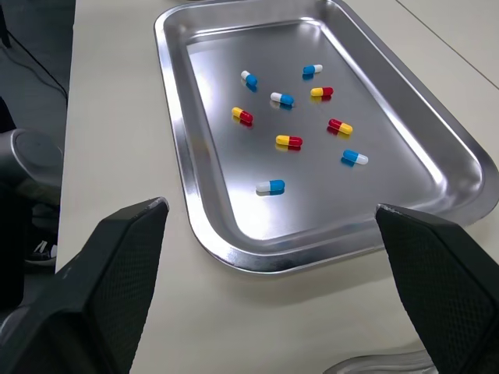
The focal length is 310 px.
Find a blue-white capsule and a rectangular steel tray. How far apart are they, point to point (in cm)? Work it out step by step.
Blue-white capsule: at (273, 186), depth ≈ 21.1 cm
Rectangular steel tray: at (429, 167), depth ≈ 22.9 cm
Difference across the image ≈ 12.1 cm
Depth difference = 22.9 − 21.1 = 1.8 cm
Total distance = √(difference across the image² + depth difference²) = √(12.1² + 1.8²) = 12.2 cm
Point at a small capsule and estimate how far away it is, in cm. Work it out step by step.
Pixel: (352, 156)
Edge pixels: (343, 153), (367, 162)
Size in pixels = √((367 − 343)² + (162 − 153)²) = 26 px
Real size ≈ 1.9 cm
Depth = focal length × real size / size in pixels = 310 × 1.9 / 26 = 22.7 cm
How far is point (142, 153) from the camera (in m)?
0.239
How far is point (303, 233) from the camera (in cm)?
19.7
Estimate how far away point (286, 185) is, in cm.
22.1
